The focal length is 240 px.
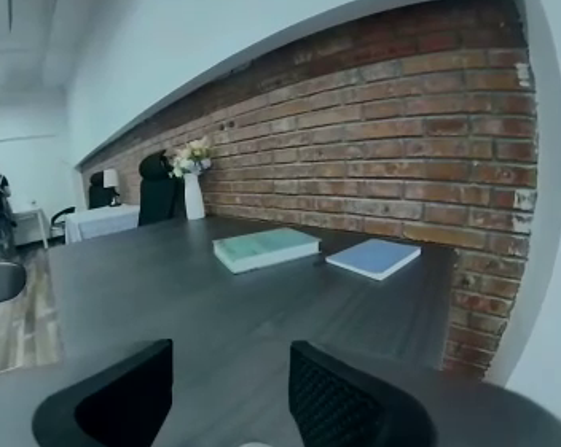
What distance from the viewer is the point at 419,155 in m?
0.638

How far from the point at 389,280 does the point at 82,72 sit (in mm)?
3795

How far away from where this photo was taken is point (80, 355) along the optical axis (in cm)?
23.7

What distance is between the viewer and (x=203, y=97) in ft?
3.641

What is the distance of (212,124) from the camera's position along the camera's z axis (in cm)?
110.6

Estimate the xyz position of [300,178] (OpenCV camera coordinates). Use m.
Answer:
(0.075, -0.163, 0.887)

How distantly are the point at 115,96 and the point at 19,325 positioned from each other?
2.059 meters

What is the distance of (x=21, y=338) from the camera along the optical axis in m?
1.021

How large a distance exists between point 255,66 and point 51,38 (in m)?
3.432

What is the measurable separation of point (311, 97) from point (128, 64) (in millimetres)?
1436

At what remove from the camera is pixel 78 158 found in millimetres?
2896

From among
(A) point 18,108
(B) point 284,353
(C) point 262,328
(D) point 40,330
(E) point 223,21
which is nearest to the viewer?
(B) point 284,353

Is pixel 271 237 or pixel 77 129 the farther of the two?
pixel 77 129

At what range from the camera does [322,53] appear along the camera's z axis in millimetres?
720

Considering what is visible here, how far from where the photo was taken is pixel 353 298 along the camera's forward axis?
1.355 feet

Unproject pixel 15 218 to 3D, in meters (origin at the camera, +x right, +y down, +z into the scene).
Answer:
(-4.584, -0.093, 2.683)

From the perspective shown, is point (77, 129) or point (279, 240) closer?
point (279, 240)

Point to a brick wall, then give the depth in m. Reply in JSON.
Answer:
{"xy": [397, 128], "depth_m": 0.657}
